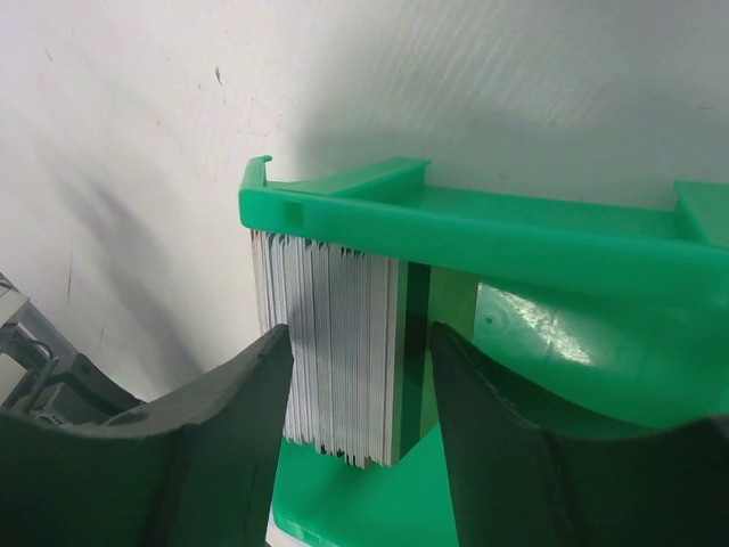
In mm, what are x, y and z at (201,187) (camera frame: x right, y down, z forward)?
(-85, -47, 228)

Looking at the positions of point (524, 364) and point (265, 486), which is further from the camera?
point (524, 364)

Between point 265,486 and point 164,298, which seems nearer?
point 265,486

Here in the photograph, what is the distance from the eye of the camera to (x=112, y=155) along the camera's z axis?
25.6 cm

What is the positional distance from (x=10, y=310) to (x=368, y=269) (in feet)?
0.625

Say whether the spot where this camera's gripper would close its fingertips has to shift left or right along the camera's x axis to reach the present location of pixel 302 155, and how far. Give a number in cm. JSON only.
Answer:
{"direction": "left", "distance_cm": 2.6}

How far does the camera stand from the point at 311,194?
0.342ft

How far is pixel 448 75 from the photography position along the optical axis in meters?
0.150

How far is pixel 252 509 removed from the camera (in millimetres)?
96

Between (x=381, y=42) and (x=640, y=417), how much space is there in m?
0.164

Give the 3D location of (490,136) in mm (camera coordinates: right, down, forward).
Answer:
(42, -49, 150)

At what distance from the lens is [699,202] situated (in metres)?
0.109

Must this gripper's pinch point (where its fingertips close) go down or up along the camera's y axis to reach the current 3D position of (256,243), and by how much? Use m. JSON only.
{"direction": "up", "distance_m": 0.029}

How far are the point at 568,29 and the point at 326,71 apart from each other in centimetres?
8.6

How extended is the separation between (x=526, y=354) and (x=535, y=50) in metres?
0.107

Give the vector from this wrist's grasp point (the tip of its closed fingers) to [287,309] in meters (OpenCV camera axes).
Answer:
(-0.025, -0.007, 0.001)

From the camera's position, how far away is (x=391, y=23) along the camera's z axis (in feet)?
0.503

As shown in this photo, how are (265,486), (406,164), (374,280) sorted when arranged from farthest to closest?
1. (406,164)
2. (374,280)
3. (265,486)

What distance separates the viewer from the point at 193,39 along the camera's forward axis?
0.197 metres

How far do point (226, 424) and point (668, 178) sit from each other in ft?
0.450

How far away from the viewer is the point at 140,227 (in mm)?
266

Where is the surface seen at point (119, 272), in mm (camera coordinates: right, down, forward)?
(-165, -4, 296)

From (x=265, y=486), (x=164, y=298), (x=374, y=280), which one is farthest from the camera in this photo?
(x=164, y=298)

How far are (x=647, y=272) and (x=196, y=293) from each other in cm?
23.9

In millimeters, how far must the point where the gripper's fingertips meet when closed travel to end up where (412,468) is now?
59

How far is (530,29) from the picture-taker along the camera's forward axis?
13.4 cm
